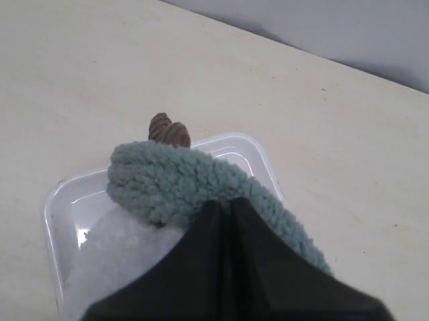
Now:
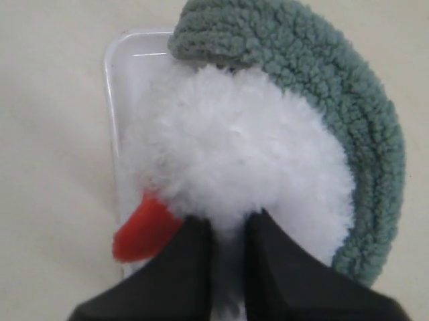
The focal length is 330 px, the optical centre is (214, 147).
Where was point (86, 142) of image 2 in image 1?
out of view
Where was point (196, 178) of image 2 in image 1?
out of view
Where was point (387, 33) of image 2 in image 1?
[295, 127]
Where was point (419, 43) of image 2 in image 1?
[328, 125]
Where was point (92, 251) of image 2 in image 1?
out of view
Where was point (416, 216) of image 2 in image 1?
[397, 296]
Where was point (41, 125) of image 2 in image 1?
out of view
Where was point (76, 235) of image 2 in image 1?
out of view
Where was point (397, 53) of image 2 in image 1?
[311, 141]
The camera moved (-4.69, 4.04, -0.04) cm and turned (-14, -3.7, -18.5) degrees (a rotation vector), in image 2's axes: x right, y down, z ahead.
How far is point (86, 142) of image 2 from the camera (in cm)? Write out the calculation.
Match in image 1: out of view, so can't triangulate
Estimated depth ≈ 26.7 cm
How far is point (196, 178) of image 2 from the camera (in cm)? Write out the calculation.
Match in image 1: out of view, so can't triangulate
Estimated depth ≈ 11.2 cm
